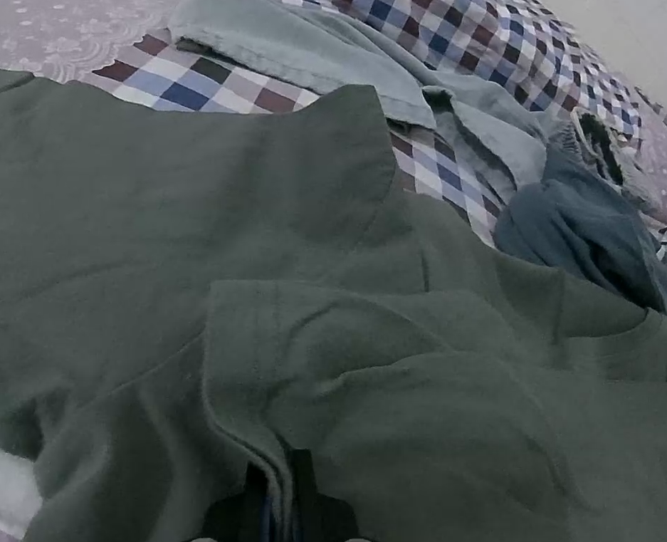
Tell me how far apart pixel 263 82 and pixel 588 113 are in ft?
1.548

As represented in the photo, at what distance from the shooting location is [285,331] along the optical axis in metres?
0.139

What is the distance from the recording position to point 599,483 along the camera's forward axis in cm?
16.4

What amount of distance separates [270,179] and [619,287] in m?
0.248

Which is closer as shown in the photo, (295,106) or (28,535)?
(28,535)

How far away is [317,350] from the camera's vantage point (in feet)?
0.458

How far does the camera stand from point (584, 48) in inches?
26.25

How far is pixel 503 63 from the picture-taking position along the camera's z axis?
1.786 ft

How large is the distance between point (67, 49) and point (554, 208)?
13.15 inches

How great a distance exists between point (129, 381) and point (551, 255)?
0.903 feet

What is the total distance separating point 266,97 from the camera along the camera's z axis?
10.79 inches

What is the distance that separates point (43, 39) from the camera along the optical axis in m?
0.206

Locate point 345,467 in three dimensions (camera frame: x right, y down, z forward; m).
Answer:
(0.005, 0.058, 0.122)

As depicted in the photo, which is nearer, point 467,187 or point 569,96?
point 467,187

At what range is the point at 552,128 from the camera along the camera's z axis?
557 mm

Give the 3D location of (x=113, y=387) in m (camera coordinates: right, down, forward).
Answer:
(-0.060, 0.031, 0.107)

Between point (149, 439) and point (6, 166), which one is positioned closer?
point (149, 439)
